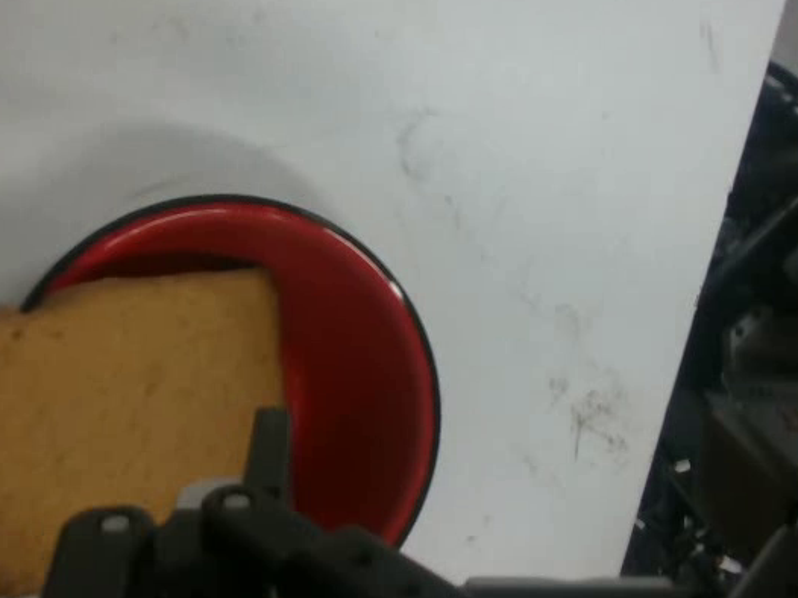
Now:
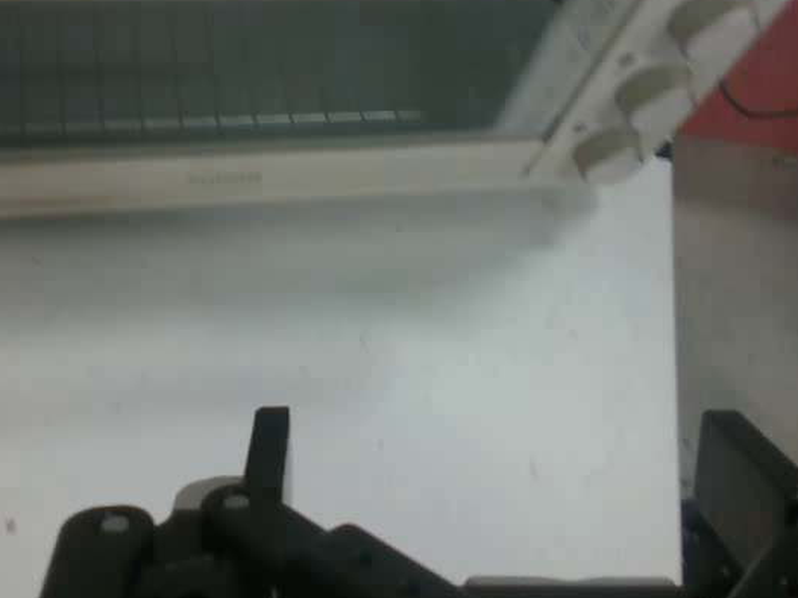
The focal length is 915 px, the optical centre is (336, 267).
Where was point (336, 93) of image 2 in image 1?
out of view
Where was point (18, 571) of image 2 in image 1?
out of view
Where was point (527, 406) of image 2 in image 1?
out of view
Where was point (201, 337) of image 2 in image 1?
out of view
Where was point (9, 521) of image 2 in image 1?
out of view
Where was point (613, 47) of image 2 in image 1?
out of view
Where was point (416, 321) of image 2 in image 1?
out of view
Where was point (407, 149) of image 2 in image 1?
out of view
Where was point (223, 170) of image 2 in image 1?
out of view
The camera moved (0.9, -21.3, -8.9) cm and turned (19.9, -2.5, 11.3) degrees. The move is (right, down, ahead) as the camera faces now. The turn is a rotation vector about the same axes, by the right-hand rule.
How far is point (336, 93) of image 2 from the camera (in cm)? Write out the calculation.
Same point in image 1: out of view, so can't triangulate
Depth ≈ 52.8 cm
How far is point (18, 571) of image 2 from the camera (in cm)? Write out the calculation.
Same point in image 1: out of view, so can't triangulate
Depth ≈ 49.0 cm
